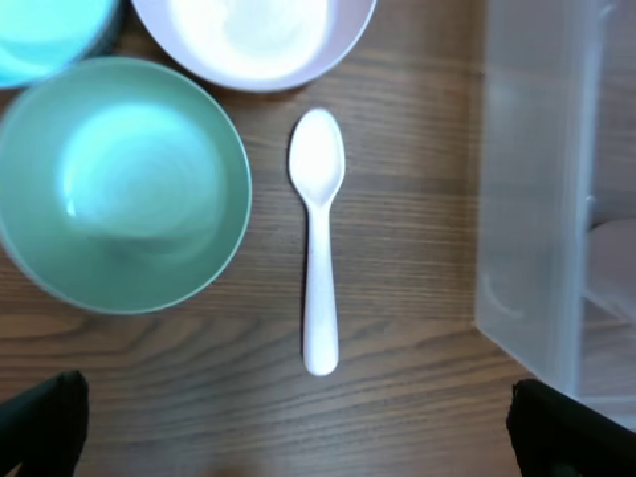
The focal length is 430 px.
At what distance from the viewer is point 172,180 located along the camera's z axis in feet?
0.804

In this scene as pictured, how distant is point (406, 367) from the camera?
284mm

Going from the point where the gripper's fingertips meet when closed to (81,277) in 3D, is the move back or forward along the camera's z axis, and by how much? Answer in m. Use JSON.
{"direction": "forward", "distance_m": 0.123}

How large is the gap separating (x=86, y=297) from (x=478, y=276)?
234mm

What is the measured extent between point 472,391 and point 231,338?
0.167 metres

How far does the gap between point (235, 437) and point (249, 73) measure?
0.733ft

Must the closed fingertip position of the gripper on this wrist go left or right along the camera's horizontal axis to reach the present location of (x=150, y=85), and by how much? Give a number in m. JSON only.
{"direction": "left", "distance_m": 0.078}

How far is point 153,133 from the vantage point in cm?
23.7

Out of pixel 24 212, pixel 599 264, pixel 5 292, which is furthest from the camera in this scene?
pixel 599 264

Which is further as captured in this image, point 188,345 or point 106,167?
point 188,345

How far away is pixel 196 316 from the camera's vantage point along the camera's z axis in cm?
25.7

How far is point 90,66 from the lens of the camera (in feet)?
0.623

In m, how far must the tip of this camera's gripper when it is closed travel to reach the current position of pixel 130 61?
0.169

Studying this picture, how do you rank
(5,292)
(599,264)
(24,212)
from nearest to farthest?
1. (24,212)
2. (5,292)
3. (599,264)

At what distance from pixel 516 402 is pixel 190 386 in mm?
215

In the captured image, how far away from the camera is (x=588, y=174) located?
11.42 inches

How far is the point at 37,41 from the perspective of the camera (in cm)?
22.6

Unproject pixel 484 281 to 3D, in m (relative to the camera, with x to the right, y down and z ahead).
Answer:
(0.109, 0.028, 0.286)

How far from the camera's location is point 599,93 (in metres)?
0.285

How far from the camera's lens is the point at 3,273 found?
237mm

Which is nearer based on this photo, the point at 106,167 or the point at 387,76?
the point at 106,167

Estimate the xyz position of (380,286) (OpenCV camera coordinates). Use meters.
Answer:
(0.039, 0.031, 0.275)

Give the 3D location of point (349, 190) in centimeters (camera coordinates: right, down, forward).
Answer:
(1.9, -2.9, 26.4)

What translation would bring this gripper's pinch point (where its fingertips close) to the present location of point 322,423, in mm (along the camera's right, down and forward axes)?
(8, 86, 184)

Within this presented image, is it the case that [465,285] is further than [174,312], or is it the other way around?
[465,285]

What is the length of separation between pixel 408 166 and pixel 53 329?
234 mm

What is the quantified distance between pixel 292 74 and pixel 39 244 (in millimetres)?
162
